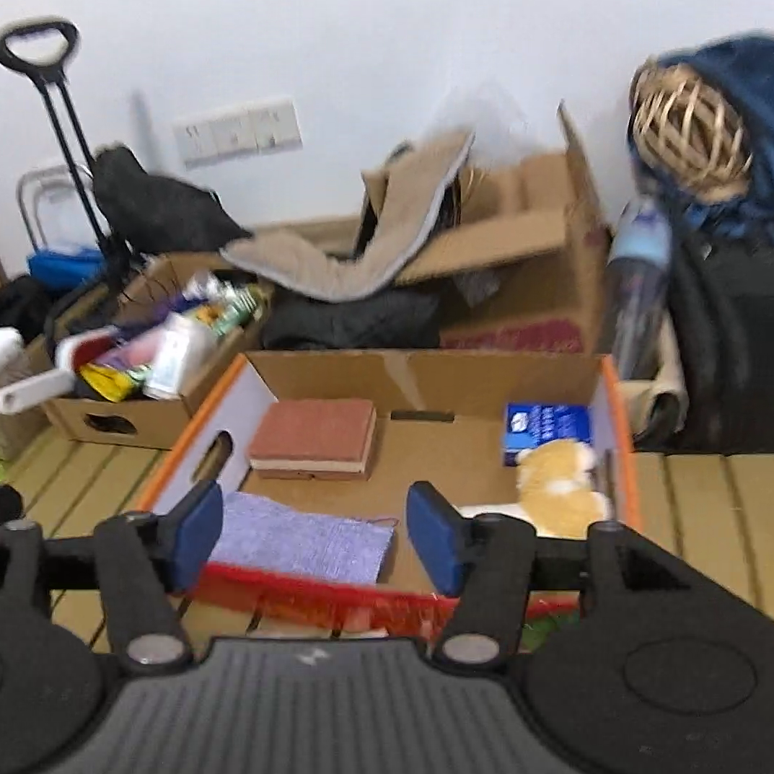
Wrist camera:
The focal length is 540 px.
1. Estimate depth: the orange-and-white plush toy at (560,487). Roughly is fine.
32 cm
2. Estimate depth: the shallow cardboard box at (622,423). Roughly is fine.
33 cm
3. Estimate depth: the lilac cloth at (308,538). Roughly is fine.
37 cm
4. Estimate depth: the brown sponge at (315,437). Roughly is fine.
45 cm
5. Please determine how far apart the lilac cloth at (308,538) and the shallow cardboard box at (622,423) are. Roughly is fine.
24 cm
